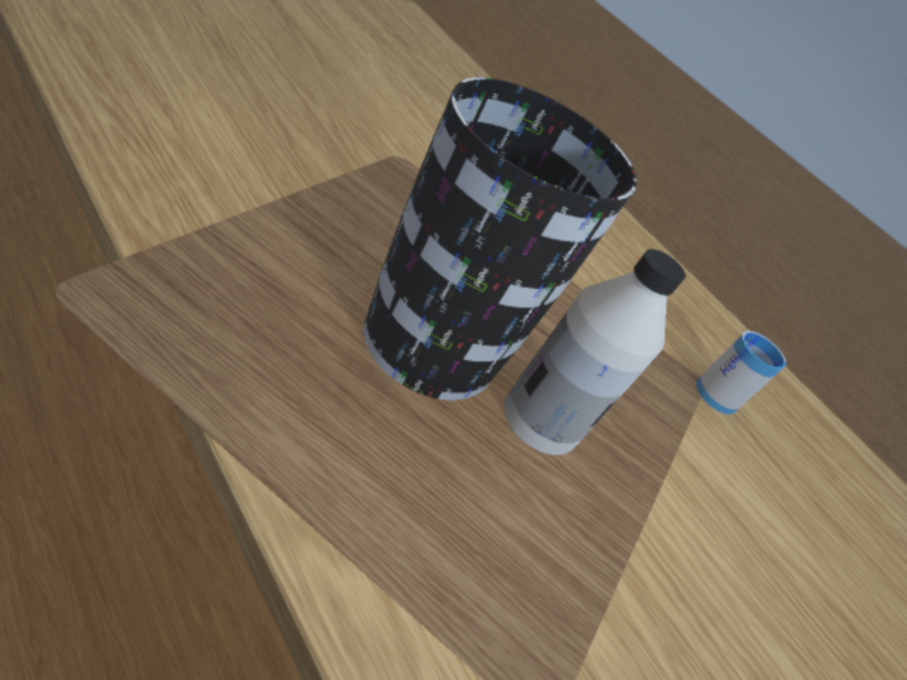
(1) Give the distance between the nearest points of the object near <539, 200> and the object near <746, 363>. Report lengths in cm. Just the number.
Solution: 22.0
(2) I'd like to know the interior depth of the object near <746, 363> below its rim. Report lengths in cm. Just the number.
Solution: 6.6
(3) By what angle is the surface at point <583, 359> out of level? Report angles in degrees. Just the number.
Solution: 90
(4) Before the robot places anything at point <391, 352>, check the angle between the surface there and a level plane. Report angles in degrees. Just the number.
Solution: 85
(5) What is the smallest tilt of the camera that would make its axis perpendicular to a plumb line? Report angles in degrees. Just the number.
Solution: 39
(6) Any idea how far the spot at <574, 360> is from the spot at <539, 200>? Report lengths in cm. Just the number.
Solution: 12.5
